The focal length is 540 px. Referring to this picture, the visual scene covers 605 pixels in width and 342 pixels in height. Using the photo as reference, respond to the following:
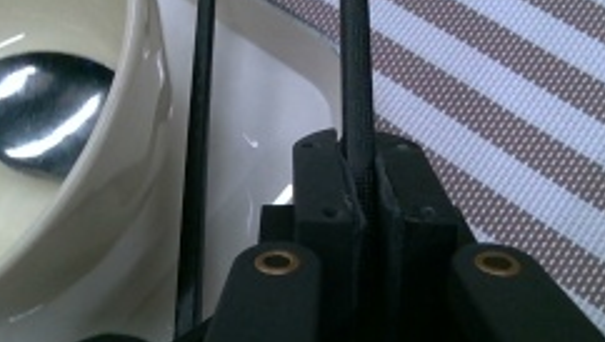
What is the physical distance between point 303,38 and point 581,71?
0.265ft

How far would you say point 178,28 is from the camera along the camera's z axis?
17.6 cm

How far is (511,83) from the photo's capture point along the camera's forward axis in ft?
0.513

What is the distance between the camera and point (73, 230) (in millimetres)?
100

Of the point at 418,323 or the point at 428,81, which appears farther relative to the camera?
the point at 428,81

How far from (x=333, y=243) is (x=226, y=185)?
8.7cm

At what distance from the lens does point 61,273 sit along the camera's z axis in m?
0.111

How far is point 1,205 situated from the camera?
157mm

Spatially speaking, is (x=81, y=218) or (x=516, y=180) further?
(x=516, y=180)

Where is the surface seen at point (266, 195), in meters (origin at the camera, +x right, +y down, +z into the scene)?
(-0.010, 0.007, 0.155)

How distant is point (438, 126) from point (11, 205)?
0.125 metres

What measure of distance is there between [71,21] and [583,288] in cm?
15.8

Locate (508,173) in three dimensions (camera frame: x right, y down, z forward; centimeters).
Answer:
(5.7, 0.1, 14.9)

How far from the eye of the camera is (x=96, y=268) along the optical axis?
15.6 centimetres

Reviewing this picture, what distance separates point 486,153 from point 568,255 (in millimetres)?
34

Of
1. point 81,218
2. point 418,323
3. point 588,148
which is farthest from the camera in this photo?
point 588,148

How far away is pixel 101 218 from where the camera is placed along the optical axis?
0.109m

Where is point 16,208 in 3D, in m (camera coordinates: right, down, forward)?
(-0.082, 0.011, 0.156)

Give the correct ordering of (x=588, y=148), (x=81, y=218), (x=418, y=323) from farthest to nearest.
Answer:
(x=588, y=148)
(x=81, y=218)
(x=418, y=323)

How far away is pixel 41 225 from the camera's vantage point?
0.294 feet

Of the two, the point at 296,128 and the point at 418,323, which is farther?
the point at 296,128

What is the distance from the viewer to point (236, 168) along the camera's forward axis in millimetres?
159

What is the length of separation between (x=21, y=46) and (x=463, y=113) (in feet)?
0.443
